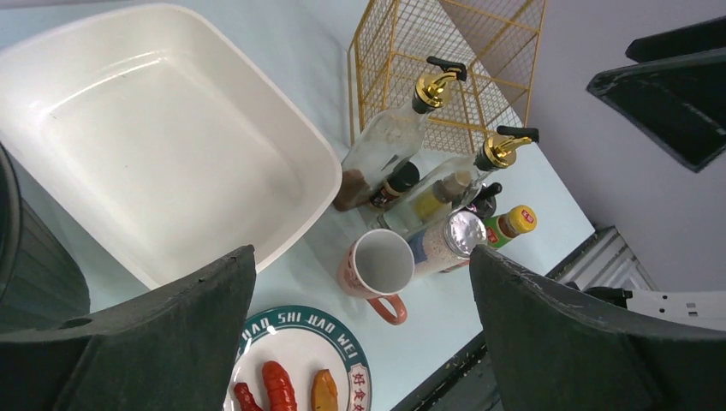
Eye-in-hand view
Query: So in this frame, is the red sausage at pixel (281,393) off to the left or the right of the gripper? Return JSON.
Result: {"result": "left"}
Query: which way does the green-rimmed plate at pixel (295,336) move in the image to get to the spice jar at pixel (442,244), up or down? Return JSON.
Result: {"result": "up"}
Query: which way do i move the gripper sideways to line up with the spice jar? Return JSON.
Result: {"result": "right"}
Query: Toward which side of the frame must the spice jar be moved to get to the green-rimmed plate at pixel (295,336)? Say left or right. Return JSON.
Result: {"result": "left"}
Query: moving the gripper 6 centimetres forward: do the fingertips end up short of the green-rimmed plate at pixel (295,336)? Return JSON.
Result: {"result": true}
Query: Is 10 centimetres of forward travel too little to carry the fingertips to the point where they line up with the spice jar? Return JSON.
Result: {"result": true}
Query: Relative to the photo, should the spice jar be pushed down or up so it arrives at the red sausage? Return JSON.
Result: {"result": "down"}
